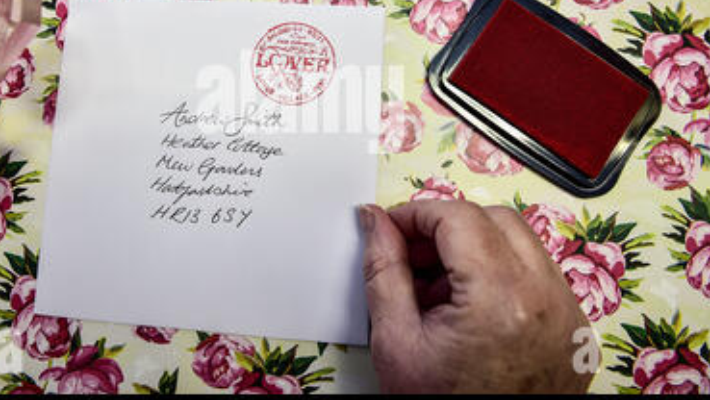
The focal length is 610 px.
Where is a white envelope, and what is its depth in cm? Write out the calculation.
Location: (214, 168)
Endpoints: (133, 322), (295, 6)
Size in pixels = √((295 − 133)² + (322 − 6)²) = 355 px
Actual size ≈ 17.6 cm
Distance = focal length × actual size / size in pixels = 610 × 17.6 / 355 = 30.2 cm
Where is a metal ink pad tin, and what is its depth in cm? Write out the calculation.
Location: (545, 91)
Endpoints: (458, 31), (632, 150)
Size in pixels = √((632 − 458)² + (150 − 31)²) = 211 px
Actual size ≈ 10.1 cm
Distance = focal length × actual size / size in pixels = 610 × 10.1 / 211 = 29.2 cm
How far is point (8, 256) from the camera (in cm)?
30.5
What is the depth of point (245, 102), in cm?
30.6
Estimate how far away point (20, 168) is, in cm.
31.0
